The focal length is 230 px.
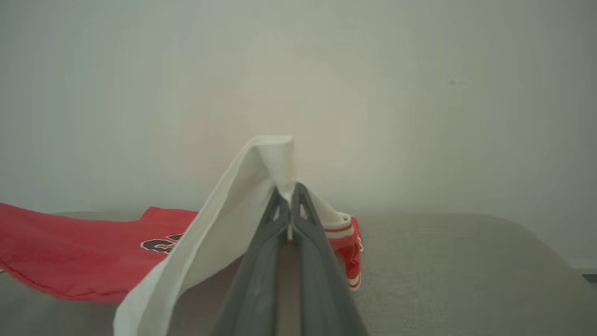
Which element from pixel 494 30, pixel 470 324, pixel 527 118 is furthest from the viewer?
pixel 527 118

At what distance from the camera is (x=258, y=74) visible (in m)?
0.46

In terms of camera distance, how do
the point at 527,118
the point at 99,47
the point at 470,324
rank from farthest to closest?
the point at 99,47 > the point at 527,118 > the point at 470,324

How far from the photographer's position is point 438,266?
1.027ft

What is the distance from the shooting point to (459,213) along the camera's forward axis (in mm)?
519

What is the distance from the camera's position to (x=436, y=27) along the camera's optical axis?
38.9 cm

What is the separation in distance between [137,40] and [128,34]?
24mm

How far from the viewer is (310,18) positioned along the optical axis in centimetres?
41.2

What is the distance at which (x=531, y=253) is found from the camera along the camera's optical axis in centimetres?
34.1

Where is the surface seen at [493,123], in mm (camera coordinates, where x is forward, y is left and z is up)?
(435, -382, 123)

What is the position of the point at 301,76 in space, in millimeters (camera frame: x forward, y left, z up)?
(454, -5, 219)

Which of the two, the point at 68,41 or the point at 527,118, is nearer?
the point at 527,118

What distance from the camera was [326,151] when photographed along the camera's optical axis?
20.03 inches

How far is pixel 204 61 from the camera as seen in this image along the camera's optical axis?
0.47m

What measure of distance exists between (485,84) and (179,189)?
28.46 inches

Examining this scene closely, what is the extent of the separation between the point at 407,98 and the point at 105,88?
2.236 feet

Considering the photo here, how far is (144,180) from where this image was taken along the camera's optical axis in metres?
0.61

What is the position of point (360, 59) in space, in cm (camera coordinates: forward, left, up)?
(42.7, -11.7, 23.8)

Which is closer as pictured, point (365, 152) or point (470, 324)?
point (470, 324)

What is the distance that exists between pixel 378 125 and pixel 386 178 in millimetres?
122

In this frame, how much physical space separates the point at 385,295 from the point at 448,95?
0.39 m

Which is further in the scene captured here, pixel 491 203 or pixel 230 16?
pixel 491 203

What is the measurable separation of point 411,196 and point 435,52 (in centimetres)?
29.0
